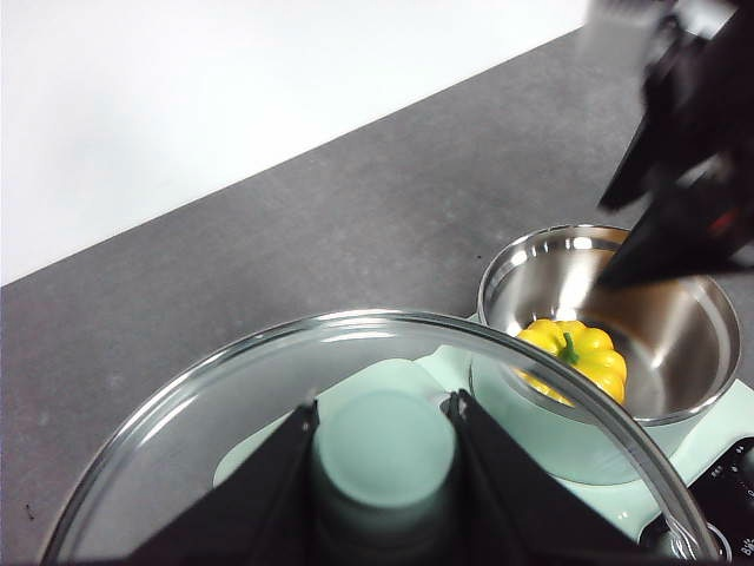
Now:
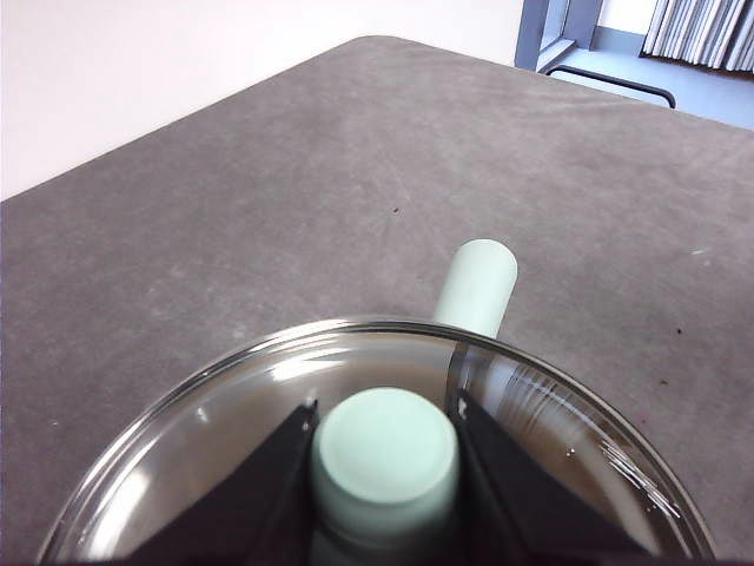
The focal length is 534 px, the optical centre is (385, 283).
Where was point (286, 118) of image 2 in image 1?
[541, 87]
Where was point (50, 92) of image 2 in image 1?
[394, 60]
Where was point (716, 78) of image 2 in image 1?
out of view
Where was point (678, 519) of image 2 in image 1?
on the gripper
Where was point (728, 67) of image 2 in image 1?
out of view
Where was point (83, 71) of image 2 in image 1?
[415, 46]
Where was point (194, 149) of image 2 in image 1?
[473, 106]
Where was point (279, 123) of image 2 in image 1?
[536, 91]
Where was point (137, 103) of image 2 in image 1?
[439, 69]
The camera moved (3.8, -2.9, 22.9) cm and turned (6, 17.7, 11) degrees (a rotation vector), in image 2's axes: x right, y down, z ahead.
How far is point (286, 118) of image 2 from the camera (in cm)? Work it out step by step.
Same point in image 1: (541, 87)
Lens distortion: small
Without the rotation = (541, 87) rotated by (-6, -17.7, -11) degrees = (338, 144)
Shift in x = 338 - 286 = 52 px
Pixels from centre = 338 - 385 = -47 px
Depth = (focal length * move right - pixels from centre * move ahead) / shift = (534 * 3.8 - (-47) * 22.9) / 52 = (2029.2 - (-1076.3)) / 52 = 3105.5 / 52 = 59.7 cm
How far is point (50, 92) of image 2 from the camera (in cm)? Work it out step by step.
Same point in image 1: (394, 60)
Lens distortion: small
Without the rotation = (394, 60) rotated by (-6, -17.7, -11) degrees = (189, 131)
Shift in x = 189 - 50 = 139 px
Pixels from centre = 189 - 385 = -196 px
Depth = (focal length * move right - pixels from centre * move ahead) / shift = (534 * 3.8 - (-196) * 22.9) / 139 = (2029.2 - (-4488.4)) / 139 = 6517.6 / 139 = 46.9 cm
